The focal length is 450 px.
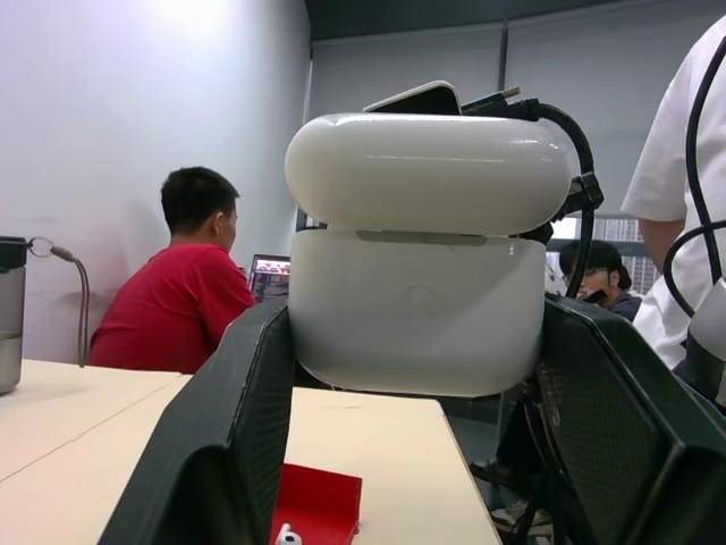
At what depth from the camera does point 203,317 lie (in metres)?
1.05

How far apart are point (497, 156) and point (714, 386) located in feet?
1.01

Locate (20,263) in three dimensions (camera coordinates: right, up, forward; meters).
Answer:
(-0.494, 0.017, 0.635)

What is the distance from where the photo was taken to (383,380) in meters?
0.09

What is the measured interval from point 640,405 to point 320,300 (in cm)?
5.6

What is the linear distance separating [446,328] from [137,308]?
107.9cm

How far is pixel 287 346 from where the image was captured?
91 mm

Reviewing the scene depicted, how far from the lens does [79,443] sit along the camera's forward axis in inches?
17.51

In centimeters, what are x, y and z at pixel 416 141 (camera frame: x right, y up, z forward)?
(1.0, 2.4, 8.0)

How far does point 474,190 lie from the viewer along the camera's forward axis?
80 mm

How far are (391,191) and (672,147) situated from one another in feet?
2.73

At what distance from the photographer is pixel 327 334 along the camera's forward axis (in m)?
0.09

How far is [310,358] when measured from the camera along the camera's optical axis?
0.09 metres

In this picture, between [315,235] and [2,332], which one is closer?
[315,235]

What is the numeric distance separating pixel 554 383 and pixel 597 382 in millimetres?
17

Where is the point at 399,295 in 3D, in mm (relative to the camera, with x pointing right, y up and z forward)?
(7, -4, 88)

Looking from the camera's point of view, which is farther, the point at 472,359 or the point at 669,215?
the point at 669,215

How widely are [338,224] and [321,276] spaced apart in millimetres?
11

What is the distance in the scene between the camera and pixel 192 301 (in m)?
1.04

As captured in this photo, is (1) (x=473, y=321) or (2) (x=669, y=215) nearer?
(1) (x=473, y=321)

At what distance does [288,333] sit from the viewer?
0.305 feet
